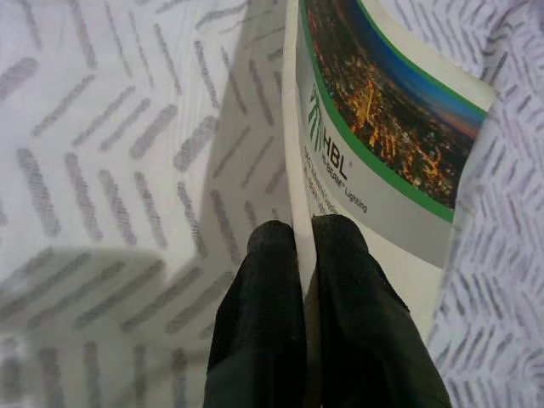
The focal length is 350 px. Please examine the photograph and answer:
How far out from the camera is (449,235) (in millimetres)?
221

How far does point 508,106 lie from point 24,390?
0.32 meters

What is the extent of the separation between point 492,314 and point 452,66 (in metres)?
0.17

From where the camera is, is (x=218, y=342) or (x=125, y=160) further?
(x=125, y=160)

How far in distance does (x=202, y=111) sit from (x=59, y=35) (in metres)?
0.06

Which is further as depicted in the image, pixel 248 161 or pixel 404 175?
pixel 404 175

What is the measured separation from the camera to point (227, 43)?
157mm

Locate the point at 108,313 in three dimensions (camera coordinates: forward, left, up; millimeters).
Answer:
(126, 61, -40)

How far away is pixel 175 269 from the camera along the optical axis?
0.14 metres

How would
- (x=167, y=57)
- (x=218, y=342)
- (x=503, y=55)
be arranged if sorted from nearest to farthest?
(x=218, y=342) → (x=167, y=57) → (x=503, y=55)

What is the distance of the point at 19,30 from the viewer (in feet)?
0.40

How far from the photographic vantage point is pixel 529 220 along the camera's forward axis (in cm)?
24.9

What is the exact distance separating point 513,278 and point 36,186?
280mm

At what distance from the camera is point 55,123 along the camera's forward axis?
12.3 centimetres

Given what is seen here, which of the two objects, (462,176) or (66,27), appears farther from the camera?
(462,176)

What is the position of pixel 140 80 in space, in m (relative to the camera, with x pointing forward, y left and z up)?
(0.138, 0.054, 0.050)

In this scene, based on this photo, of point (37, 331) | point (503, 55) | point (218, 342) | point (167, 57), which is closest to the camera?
point (218, 342)

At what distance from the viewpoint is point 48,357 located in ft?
0.38

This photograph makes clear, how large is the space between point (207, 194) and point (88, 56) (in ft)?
0.23

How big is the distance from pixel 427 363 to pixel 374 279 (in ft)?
0.06

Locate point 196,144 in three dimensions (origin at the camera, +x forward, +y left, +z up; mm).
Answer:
(146, 33, 26)

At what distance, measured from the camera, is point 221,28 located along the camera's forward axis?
157 millimetres

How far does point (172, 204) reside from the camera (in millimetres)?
139
